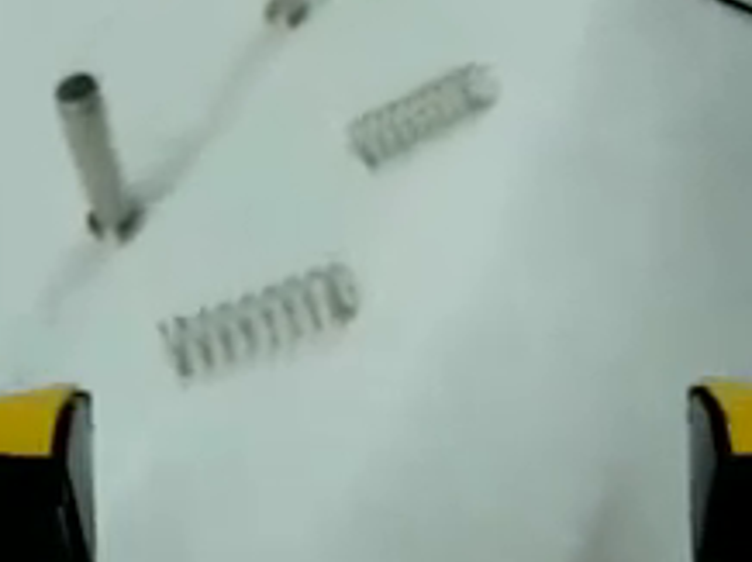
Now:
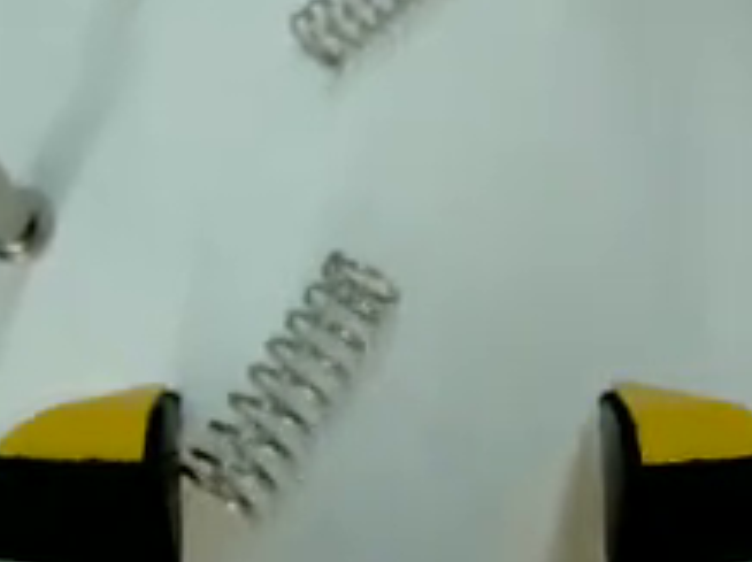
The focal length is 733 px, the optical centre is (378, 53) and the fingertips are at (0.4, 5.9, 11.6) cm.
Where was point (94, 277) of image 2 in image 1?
[161, 275]
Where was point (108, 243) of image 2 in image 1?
[178, 252]
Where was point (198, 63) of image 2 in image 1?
[275, 142]
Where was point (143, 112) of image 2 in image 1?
[227, 165]
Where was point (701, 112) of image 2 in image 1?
[644, 257]
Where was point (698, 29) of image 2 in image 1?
[660, 195]
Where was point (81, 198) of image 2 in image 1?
[165, 214]
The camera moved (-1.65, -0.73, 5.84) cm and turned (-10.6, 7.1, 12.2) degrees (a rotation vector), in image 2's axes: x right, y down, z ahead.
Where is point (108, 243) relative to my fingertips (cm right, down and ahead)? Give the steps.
Same point in image 1: (178, 252)
Lens distortion: noticeable, but triangulation still works here
With the camera's turn undone = (178, 252) rotated by (10.6, -7.1, -12.2) degrees = (120, 164)
Shift in y = 164 - 243 = -79 px
Pixels from centre = 164 - 53 = 111 px
Depth = (focal length * move down - pixels from centre * move ahead) / shift = (733 * (-0.73) - 111 * 5.84) / (-79) = (-535.09 - 648.24) / (-79) = -1183.33 / (-79) = 15.0 cm
Right of the camera ≈ -5.9 cm
Down from the camera ≈ 4.2 cm
From the fingertips = (right, down, depth) - fingertips = (-5.9, 4.2, 15.0) - (0.4, 5.9, 11.6) = (-6.3, -1.7, 3.4) cm
Between the fingers? no
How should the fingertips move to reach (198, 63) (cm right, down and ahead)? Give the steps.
Same point in image 1: (275, 142)
Lens distortion: small
With the camera's turn undone = (275, 142) rotated by (10.6, -7.1, -12.2) degrees = (189, 37)
Shift in y = 37 - 63 = -26 px
Pixels from centre = 37 - 53 = -16 px
Depth = (focal length * move down - pixels from centre * move ahead) / shift = (733 * (-0.73) - (-16) * 5.84) / (-26) = (-535.09 - (-93.44)) / (-26) = -441.65 / (-26) = 17.0 cm
Right of the camera = (x - centre x) * depth / focal length = (198 - 378) * 17.0 / 733 = -4.2 cm
Down from the camera = (y - centre y) * depth / focal length = (63 - 53) * 17.0 / 733 = 0.2 cm
From the fingertips = (right, down, depth) - fingertips = (-4.2, 0.2, 17.0) - (0.4, 5.9, 11.6) = (-4.6, -5.7, 5.4) cm
Between the fingers? no
